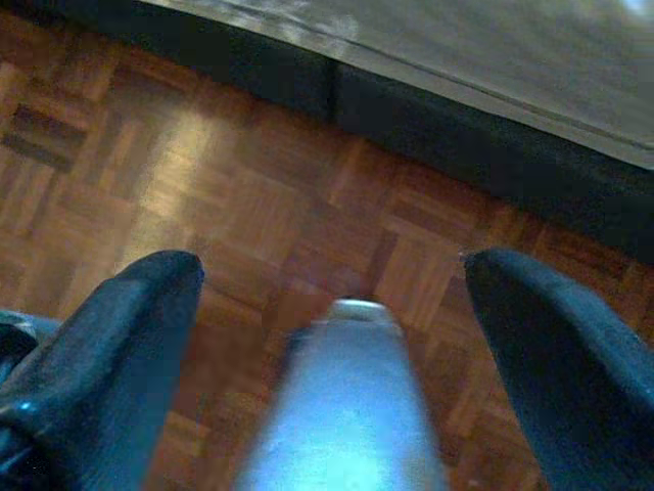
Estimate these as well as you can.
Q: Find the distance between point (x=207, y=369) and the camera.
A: 677 millimetres
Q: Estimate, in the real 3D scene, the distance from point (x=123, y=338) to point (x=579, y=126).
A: 473 millimetres
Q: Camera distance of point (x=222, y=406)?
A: 680 millimetres
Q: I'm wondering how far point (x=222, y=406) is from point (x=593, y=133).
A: 644 millimetres
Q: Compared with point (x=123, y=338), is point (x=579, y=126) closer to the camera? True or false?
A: false
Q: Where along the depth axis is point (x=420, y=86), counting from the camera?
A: 458 millimetres
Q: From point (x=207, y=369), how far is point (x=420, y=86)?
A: 534 millimetres
